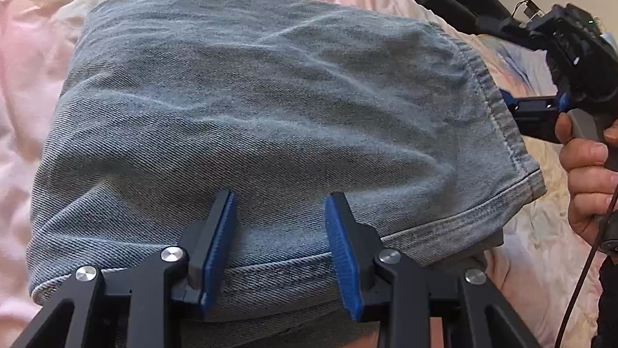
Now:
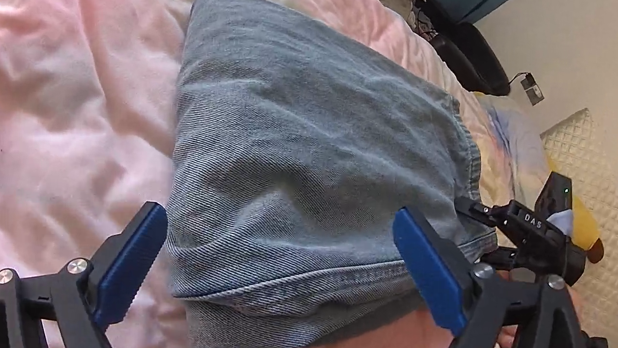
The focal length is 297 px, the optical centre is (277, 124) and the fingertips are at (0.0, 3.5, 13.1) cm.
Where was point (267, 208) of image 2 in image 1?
[81, 203]
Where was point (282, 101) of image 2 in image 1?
[125, 86]
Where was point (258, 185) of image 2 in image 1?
[87, 180]
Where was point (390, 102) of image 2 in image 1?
[305, 52]
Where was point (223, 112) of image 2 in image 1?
[60, 113]
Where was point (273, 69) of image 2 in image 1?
[119, 57]
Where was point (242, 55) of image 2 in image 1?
[95, 54]
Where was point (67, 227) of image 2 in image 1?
out of view
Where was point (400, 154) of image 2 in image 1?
[324, 109]
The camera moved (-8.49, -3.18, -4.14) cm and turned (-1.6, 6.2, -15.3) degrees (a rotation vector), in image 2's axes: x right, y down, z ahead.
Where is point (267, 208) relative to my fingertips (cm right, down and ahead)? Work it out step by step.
Same point in image 1: (81, 203)
Lens distortion: too large to triangulate
Depth by eye: about 12.5 cm
Right of the camera = (x - centre x) * depth / focal length = (267 - 277) * 12.5 / 297 = -0.4 cm
Down from the camera = (y - centre y) * depth / focal length = (208 - 124) * 12.5 / 297 = 3.5 cm
Offset = (right, down, depth) - fingertips = (-0.4, 3.5, 12.5) - (0.0, 3.5, 13.1) = (-0.4, 0.0, -0.6) cm
Between the fingers? yes
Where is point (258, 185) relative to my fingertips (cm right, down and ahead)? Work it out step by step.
Same point in image 1: (87, 180)
Lens distortion: too large to triangulate
Depth by eye: about 13.0 cm
Right of the camera = (x - centre x) * depth / focal length = (258 - 277) * 13.0 / 297 = -0.8 cm
Down from the camera = (y - centre y) * depth / focal length = (185 - 124) * 13.0 / 297 = 2.7 cm
Offset = (right, down, depth) - fingertips = (-0.8, 2.7, 13.0) - (0.0, 3.5, 13.1) = (-0.8, -0.8, -0.1) cm
Between the fingers? yes
